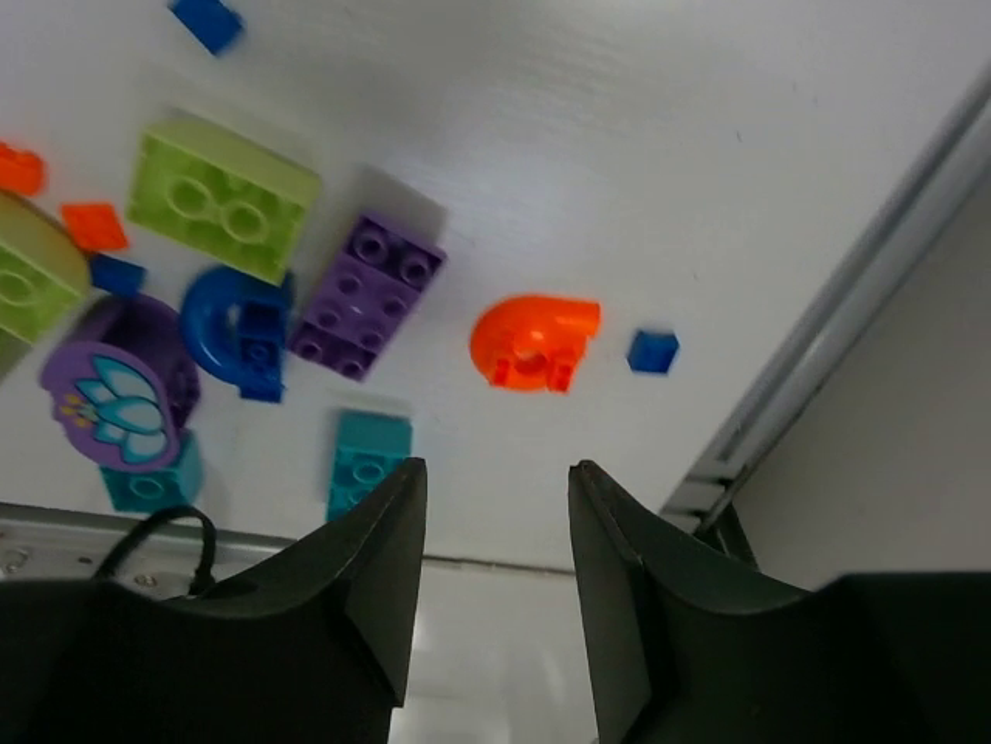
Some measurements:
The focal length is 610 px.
the lime green brick at pixel column 211, row 189 sideways correction: Left: 0.083 m
lateral move to align with the orange lego at pixel column 531, row 337: Right: 0.013 m
end effector to the orange lego at pixel column 531, row 337 axial: 0.084 m
the small blue brick at pixel column 652, row 355 forward distance from tips along the tool axis: 0.086 m
left or right from the gripper to the small blue brick at pixel column 652, row 355: Right
fingers to the lime green brick at pixel column 211, row 189 forward along the gripper's axis: 0.077 m
